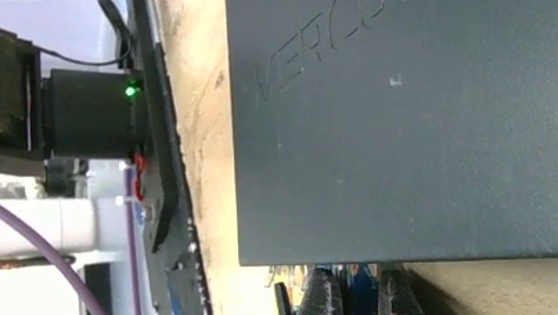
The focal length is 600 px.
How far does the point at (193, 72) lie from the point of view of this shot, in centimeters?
36.3 centimeters
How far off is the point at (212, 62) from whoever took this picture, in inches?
12.7 inches
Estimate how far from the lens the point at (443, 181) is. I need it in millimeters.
90 millimeters
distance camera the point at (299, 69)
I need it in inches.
5.7 inches
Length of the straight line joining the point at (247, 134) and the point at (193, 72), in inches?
7.6 inches
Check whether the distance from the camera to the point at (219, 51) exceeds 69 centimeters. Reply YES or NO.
NO
